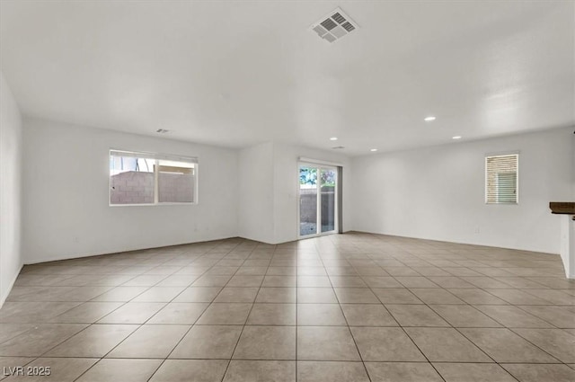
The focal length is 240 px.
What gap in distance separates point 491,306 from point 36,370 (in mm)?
4120

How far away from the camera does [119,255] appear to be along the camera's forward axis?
15.8ft

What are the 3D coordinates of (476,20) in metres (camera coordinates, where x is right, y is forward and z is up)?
(1.47, 1.84, 1.33)

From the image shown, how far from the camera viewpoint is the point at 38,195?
425 cm

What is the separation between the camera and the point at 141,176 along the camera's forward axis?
555 cm

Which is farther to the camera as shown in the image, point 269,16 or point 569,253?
point 569,253

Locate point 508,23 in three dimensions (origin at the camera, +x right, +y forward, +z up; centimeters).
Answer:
(175, 187, 133)

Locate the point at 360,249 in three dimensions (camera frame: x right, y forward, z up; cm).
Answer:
(168, 543, -134)

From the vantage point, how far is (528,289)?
304 cm

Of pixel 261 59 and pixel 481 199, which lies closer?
pixel 261 59

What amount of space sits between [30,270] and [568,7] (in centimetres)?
709

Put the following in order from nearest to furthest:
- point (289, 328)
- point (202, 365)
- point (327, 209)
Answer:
point (202, 365), point (289, 328), point (327, 209)

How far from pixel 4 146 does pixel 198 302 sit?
2.99m

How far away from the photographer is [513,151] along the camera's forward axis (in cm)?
531

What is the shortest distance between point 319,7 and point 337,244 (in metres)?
5.23

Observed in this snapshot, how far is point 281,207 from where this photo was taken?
20.1 feet

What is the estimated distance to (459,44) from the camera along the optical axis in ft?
7.00

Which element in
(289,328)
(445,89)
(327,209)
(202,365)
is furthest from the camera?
(327,209)

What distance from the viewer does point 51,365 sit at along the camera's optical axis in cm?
170

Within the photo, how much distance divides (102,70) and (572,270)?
6.72m

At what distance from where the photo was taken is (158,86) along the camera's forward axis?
9.80ft

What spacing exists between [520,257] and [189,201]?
7.46 m

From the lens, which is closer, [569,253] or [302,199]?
[569,253]
